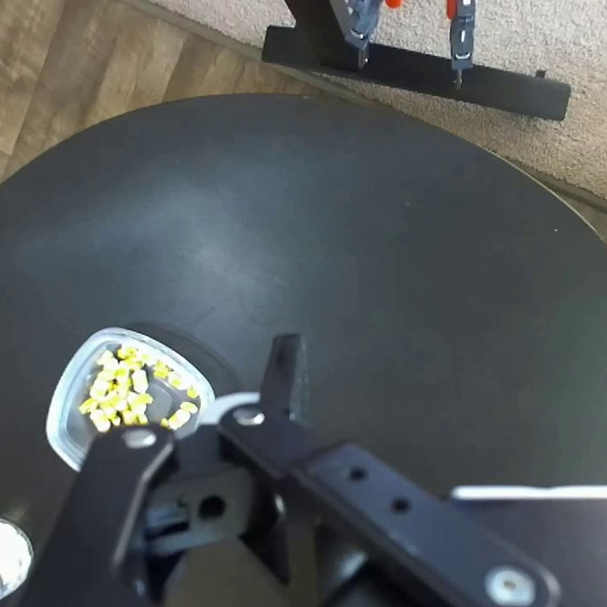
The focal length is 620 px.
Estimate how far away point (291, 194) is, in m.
0.723
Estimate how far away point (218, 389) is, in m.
0.747
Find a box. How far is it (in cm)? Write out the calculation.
Pixel: (61, 418)
Opposite edges: (48, 413), (193, 366)
Size in pixels = sqrt((193 - 48)**2 + (413 - 366)**2) = 152 px
Actual size ~ 18.5 cm
Depth = focal length * actual size / size in pixels = 620 * 18.5 / 152 = 75.5 cm
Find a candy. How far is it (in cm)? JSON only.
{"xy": [121, 387], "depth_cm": 74.6}
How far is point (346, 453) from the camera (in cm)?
9.8
